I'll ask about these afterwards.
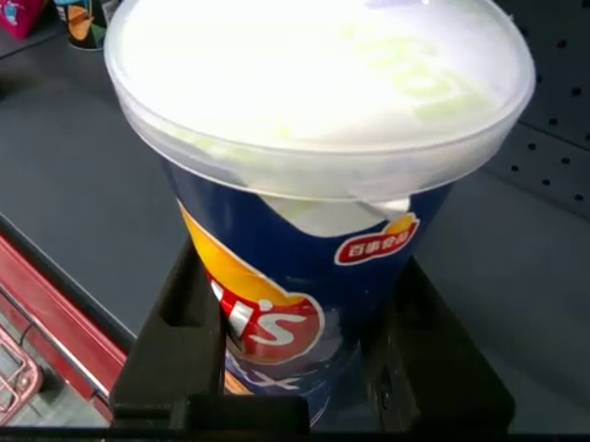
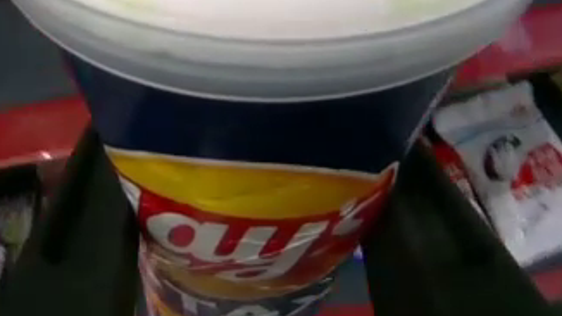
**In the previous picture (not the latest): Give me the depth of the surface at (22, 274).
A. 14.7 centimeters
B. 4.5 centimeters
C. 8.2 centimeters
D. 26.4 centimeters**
D. 26.4 centimeters

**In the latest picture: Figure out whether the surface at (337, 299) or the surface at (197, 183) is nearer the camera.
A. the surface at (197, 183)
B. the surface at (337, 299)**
A. the surface at (197, 183)

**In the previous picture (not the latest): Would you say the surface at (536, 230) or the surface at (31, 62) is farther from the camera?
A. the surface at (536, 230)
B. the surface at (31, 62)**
B. the surface at (31, 62)

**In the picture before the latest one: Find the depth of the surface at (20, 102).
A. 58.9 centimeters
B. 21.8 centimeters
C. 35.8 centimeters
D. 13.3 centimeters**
C. 35.8 centimeters

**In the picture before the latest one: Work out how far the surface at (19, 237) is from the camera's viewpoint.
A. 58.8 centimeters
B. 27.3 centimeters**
B. 27.3 centimeters

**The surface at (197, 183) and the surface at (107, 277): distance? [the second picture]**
1.9 centimeters.

